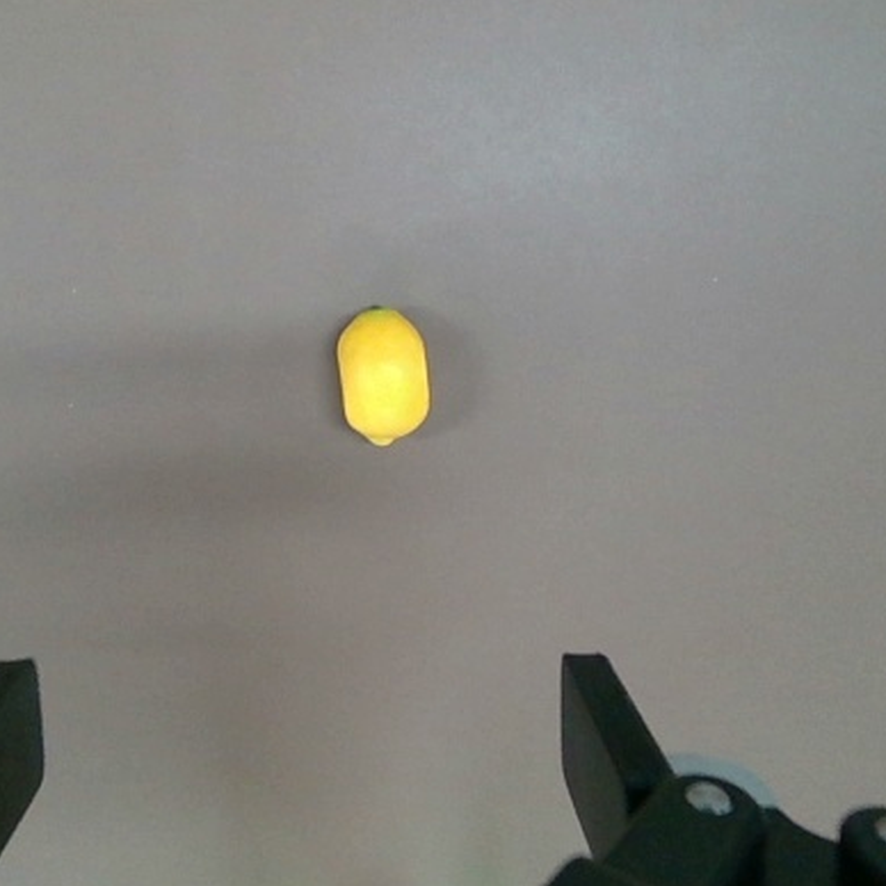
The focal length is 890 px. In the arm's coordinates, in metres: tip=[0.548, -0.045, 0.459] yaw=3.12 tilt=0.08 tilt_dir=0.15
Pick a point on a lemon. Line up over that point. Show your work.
Lemon: at (382, 377)
Where the gripper would land: (383, 365)
Gap right in the image: about -0.001 m
Gap up in the image: about -0.007 m
Image right, in the arm's axes = (cos(yaw), sin(yaw)) = (cos(3.12), sin(3.12)) = (-1.000, 0.022)
Image up, in the arm's axes = (-sin(yaw), cos(yaw)) = (-0.022, -1.000)
Move = gap right * image right + gap up * image up = -0.001 * (-1.000, 0.022) + (-0.007) * (-0.022, -1.000) = (0.001, 0.007) m
New position = tip + move = (0.548, -0.045) + (0.001, 0.007) = (0.549, -0.038) m
Distance to move = sqrt(0.001^2 + 0.007^2) = 0.007 m
Already lined up (within 0.02 m)? 0.007 < 0.02, so yes
